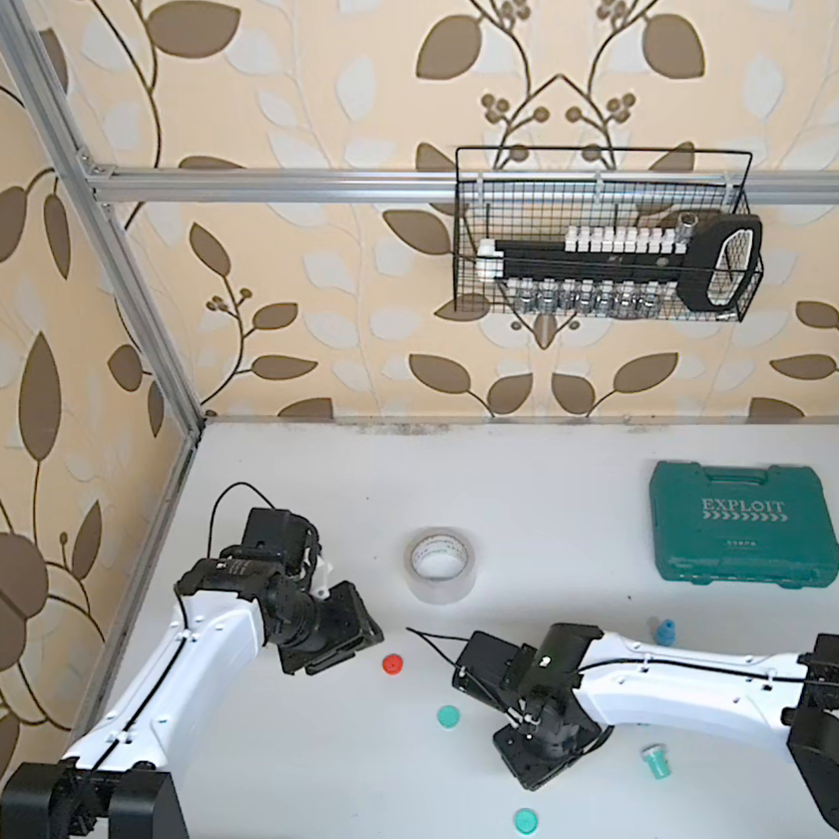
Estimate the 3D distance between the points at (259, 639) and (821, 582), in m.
0.760
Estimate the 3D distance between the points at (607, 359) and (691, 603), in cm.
40.6
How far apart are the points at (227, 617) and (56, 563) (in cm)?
48.4
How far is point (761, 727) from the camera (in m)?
0.496
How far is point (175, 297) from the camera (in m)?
1.089
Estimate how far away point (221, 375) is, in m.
1.203
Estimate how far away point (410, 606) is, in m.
1.025
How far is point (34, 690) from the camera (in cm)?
86.8
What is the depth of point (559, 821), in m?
0.833
